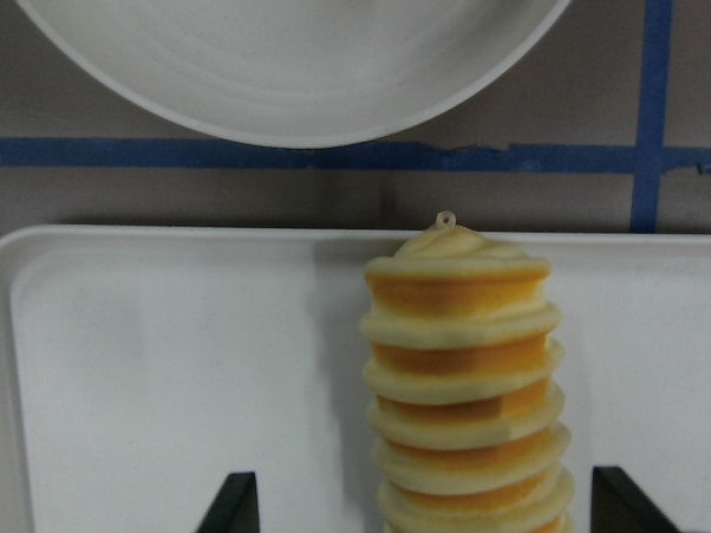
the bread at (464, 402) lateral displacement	1.3 centimetres right
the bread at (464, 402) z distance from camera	16.0 centimetres
